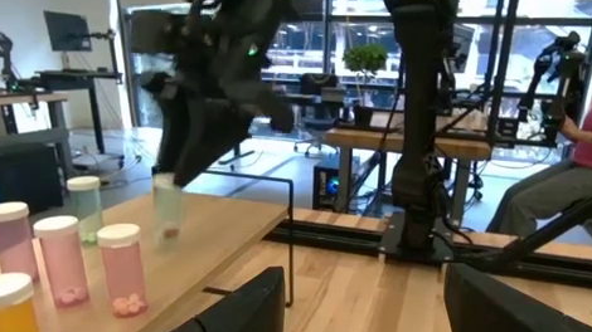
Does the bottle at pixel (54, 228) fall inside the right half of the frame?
No.
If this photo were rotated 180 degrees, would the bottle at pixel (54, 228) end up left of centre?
No.
